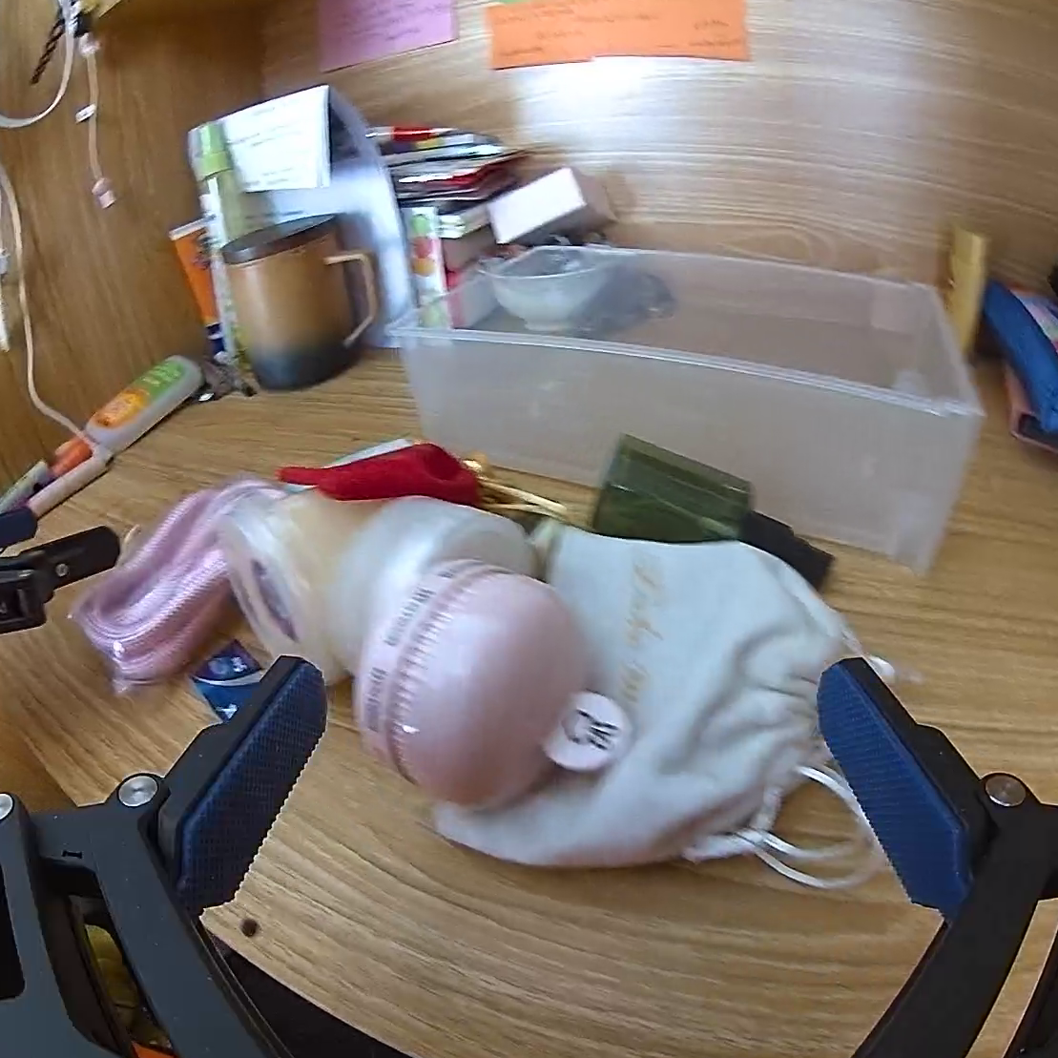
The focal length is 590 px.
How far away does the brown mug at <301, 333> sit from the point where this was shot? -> 14.8in.
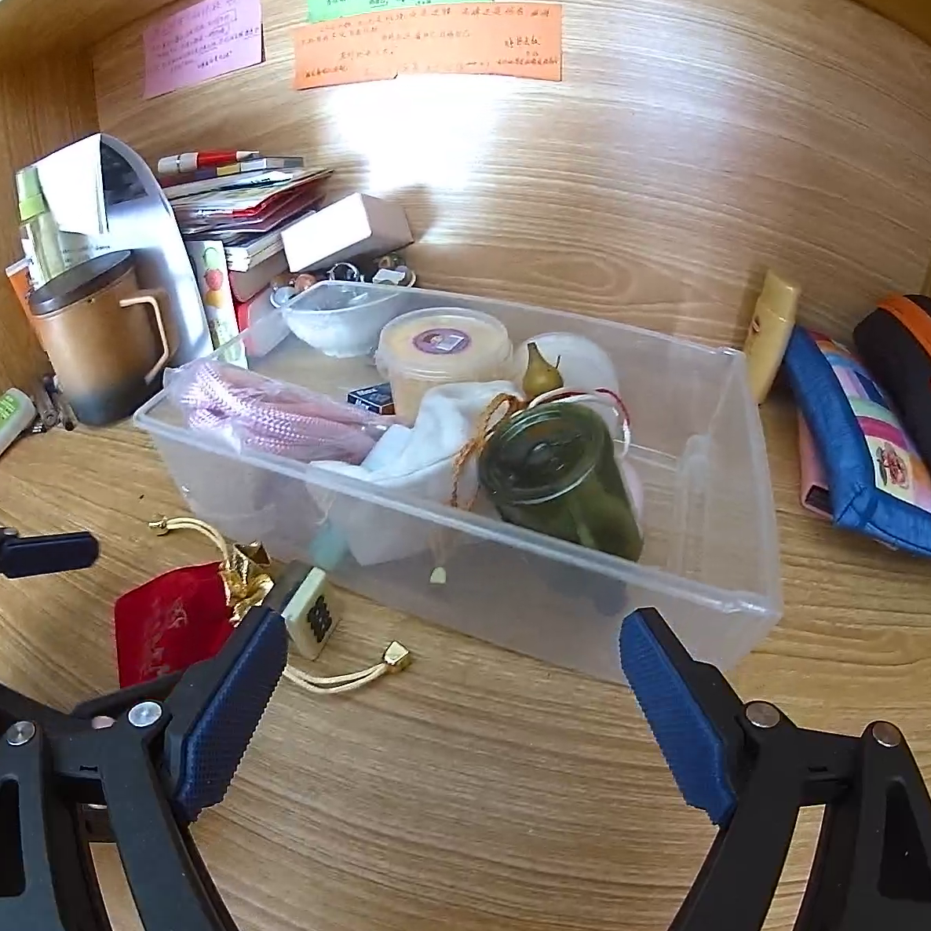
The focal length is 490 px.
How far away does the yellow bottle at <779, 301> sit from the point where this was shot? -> 10.1in.
